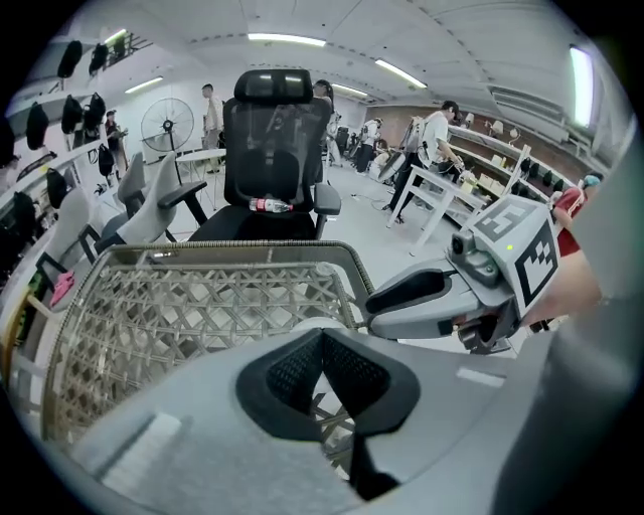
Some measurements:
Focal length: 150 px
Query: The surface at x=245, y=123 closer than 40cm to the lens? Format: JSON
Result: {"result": false}
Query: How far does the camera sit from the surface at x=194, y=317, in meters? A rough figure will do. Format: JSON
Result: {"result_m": 0.17}
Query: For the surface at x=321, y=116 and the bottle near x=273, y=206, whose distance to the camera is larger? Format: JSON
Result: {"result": "bottle near x=273, y=206"}
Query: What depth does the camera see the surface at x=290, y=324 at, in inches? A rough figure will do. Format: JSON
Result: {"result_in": 8}
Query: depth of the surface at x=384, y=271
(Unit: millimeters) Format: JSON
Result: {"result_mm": 1226}
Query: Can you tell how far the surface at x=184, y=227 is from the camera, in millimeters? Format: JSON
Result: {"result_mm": 1238}
